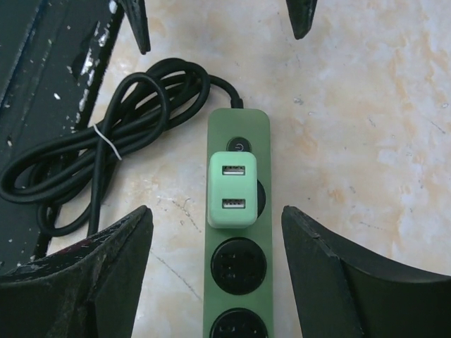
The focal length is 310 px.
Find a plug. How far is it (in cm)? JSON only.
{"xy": [232, 183], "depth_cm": 16.2}
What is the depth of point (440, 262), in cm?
23.4
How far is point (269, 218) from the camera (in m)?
0.209
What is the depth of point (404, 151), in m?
0.252
